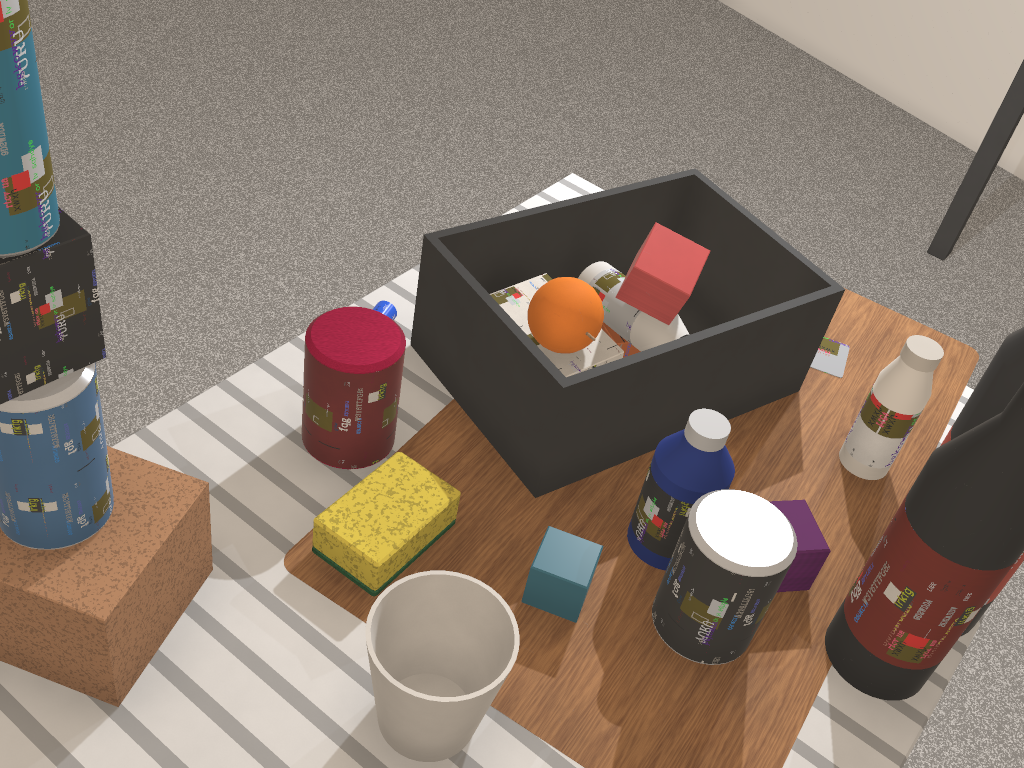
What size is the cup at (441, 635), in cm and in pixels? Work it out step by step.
Real size ≈ 11.3 cm
Opposite edges: (433, 571), (458, 751)
Size in pixels = √((458 − 433)² + (751 − 571)²) = 182 px
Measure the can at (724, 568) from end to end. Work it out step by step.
Real size ≈ 12.5 cm
Opposite edges: (681, 655), (760, 497)
Size in pixels = √((760 − 681)² + (655 − 497)²) = 177 px
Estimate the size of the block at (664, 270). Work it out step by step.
Real size ≈ 7.0 cm
Opposite edges: (644, 312), (682, 236)
Size in pixels = √((682 − 644)² + (312 − 236)²) = 85 px
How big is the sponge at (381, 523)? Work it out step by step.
Real size ≈ 10.0 cm
Opposite edges: (334, 567), (435, 475)
Size in pixels = √((435 − 334)² + (567 − 475)²) = 137 px
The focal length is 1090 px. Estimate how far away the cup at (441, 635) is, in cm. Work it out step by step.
Depth = focal length × real size / size in pixels = 1090 × 11.3 / 182 = 67.7 cm
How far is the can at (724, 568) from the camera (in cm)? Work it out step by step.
Depth = focal length × real size / size in pixels = 1090 × 12.5 / 177 = 77.0 cm
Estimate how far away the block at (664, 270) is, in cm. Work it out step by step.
Depth = focal length × real size / size in pixels = 1090 × 7.0 / 85 = 89.8 cm
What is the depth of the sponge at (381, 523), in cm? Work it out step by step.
Depth = focal length × real size / size in pixels = 1090 × 10.0 / 137 = 79.6 cm
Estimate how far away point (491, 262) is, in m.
0.95
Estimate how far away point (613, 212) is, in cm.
100.1
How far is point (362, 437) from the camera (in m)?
0.83
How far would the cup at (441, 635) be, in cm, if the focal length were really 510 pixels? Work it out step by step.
Depth = focal length × real size / size in pixels = 510 × 11.3 / 182 = 31.7 cm
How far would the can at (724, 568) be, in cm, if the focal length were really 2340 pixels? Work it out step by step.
Depth = focal length × real size / size in pixels = 2340 × 12.5 / 177 = 165.3 cm
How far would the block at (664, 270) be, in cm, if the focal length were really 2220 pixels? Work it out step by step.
Depth = focal length × real size / size in pixels = 2220 × 7.0 / 85 = 182.8 cm
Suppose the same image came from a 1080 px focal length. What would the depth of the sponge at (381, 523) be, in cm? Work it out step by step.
Depth = focal length × real size / size in pixels = 1080 × 10.0 / 137 = 78.8 cm
